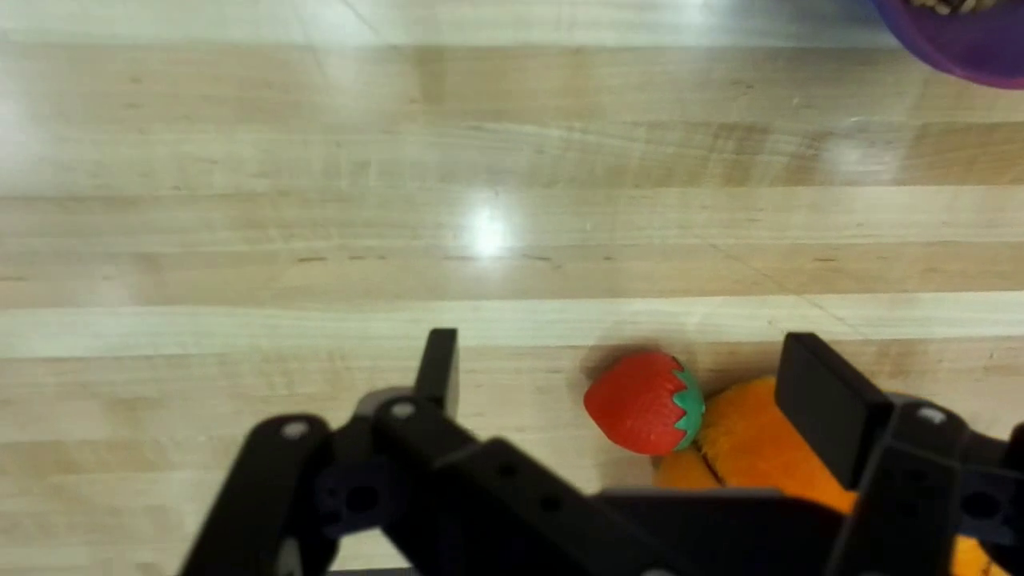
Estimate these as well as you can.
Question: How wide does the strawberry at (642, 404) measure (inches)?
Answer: Just about 1.9 in.

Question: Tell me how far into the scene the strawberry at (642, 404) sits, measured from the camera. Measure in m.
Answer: Around 0.247 m.

